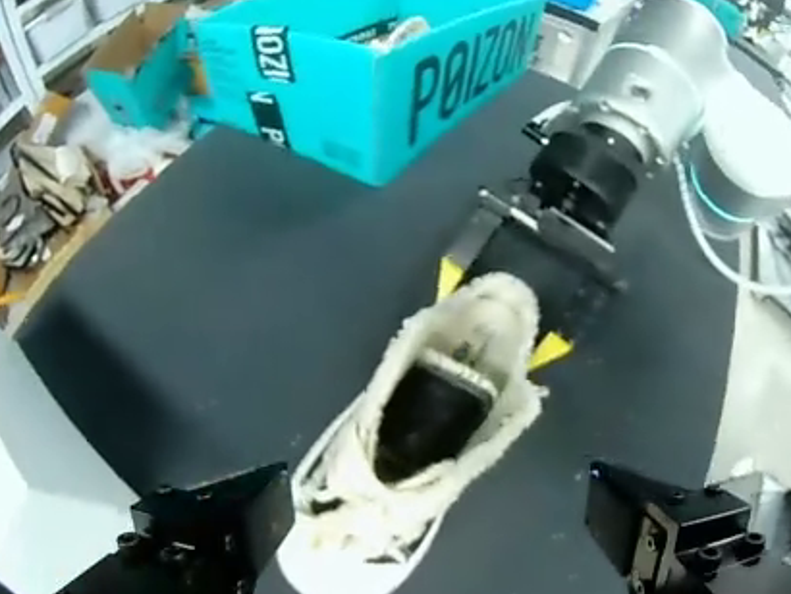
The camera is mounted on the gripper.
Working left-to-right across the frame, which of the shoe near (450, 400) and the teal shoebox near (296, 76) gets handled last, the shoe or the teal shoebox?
the shoe
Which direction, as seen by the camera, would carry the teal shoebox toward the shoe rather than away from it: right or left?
right
